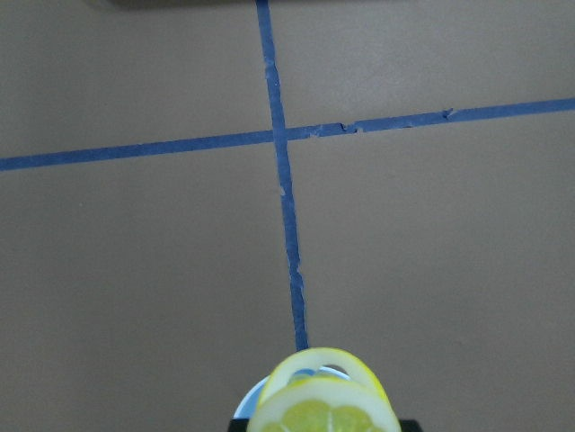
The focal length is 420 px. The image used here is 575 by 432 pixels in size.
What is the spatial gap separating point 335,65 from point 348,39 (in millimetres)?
25

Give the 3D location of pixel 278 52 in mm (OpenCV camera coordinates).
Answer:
(-8, -128, 328)

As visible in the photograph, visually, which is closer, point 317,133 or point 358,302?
point 358,302

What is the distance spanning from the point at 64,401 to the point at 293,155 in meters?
0.23

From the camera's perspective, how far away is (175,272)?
0.29 meters

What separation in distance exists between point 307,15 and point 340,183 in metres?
0.14

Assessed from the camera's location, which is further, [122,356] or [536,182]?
[536,182]

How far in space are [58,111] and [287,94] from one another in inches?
6.94

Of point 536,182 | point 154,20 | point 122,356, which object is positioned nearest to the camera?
point 122,356

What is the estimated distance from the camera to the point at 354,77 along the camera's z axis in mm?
324

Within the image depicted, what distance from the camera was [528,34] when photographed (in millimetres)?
332

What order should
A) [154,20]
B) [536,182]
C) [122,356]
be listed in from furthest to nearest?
1. [154,20]
2. [536,182]
3. [122,356]

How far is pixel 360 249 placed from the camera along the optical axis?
0.30 metres

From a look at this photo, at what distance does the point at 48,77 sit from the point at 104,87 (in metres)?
0.05

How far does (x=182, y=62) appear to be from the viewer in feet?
1.07

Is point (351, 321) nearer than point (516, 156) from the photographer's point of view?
Yes

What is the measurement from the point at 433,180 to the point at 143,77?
0.772ft

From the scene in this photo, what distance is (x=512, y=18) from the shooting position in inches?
13.18

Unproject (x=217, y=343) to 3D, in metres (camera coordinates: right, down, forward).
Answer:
(-0.048, 0.088, 0.284)

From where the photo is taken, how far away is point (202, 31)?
33.2 cm

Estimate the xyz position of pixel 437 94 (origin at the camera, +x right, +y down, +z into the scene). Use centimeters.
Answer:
(11.5, -9.2, 32.0)

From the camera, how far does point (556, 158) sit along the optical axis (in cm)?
31.0

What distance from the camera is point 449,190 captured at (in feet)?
1.00
